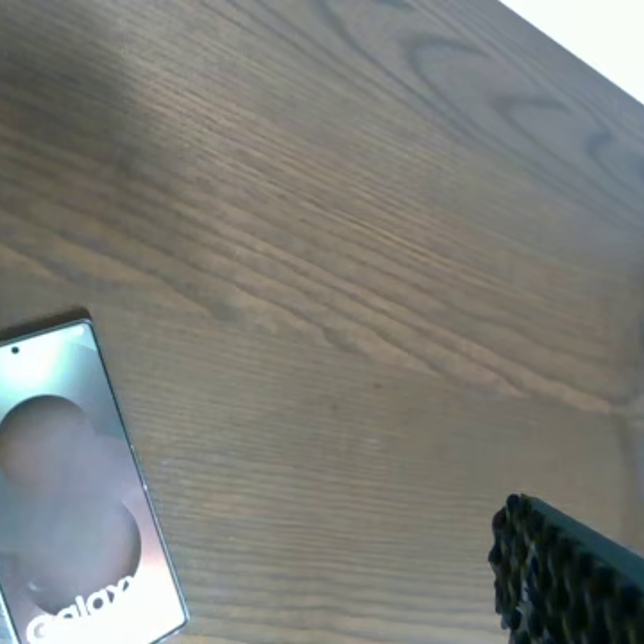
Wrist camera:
The left-right offset of the phone at pixel x=24, y=390 with respect to the end effector is 4.0 inches to the left.
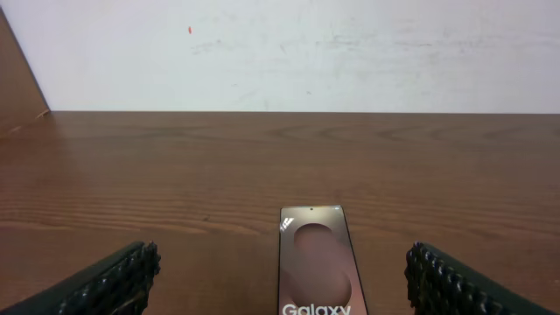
The left-right offset of the phone at pixel x=319, y=285 with respect to the end effector is 1.4 inches to the right.
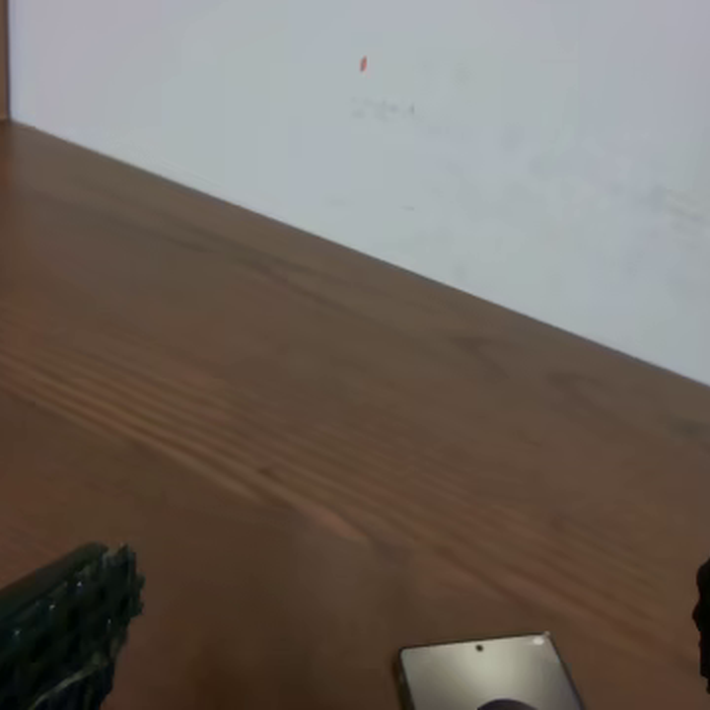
The left-right offset of the phone at pixel x=496, y=673 with respect to the end effector is 1.3 inches to the right.
